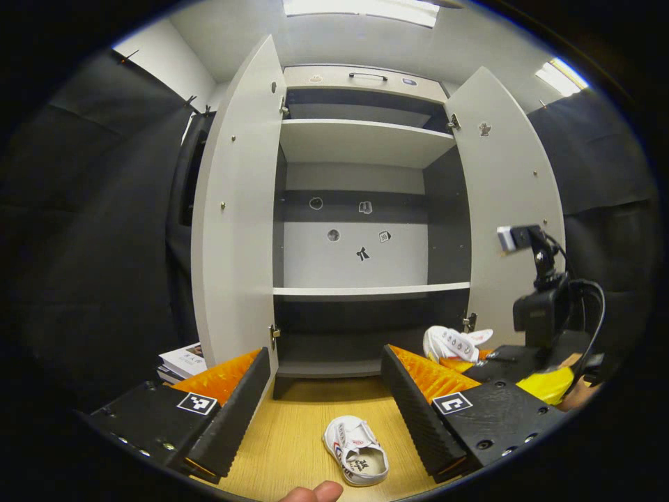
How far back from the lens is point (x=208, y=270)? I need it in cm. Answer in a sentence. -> It's roughly 19.7 cm from the lens.
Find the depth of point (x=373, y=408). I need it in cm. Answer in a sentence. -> Its depth is about 38.6 cm.
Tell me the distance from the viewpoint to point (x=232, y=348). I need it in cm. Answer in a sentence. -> I'd say 22.4 cm.
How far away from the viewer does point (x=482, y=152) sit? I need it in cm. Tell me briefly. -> Close to 37.5 cm.
